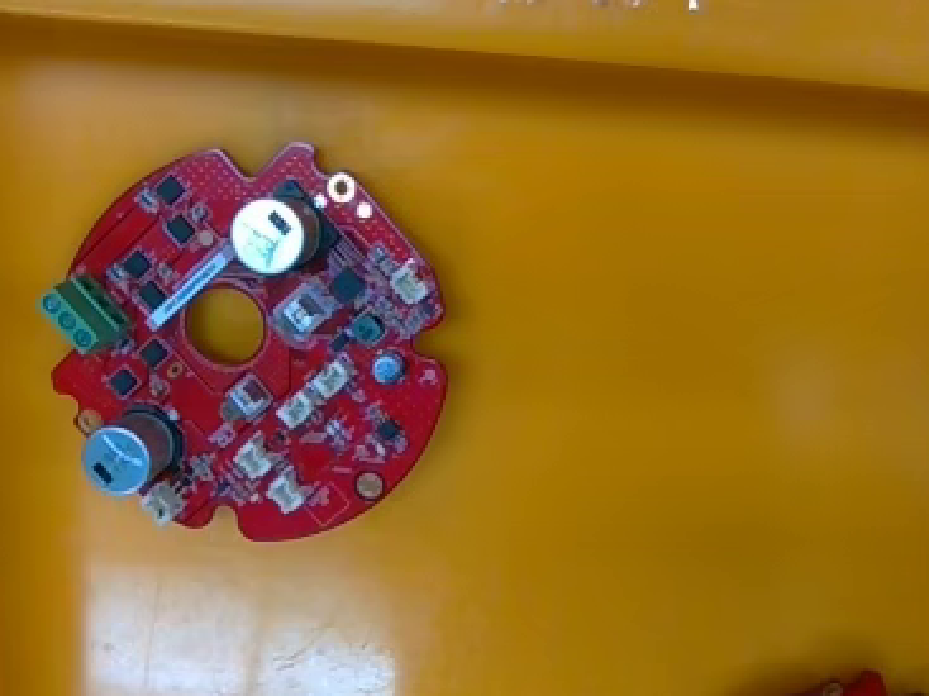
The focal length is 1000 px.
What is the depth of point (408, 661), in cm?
27.4
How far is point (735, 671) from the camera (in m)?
0.278
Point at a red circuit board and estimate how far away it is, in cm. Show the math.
Pixel: (358, 446)
Opposite edges: (124, 193), (383, 495)
Size in the image = sqrt((383 - 124)^2 + (495 - 193)^2) = 398 px
True size ≈ 9.1 cm
Depth = focal length * true size / size in the image = 1000 * 9.1 / 398 = 22.9 cm
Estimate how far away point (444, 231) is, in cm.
23.1
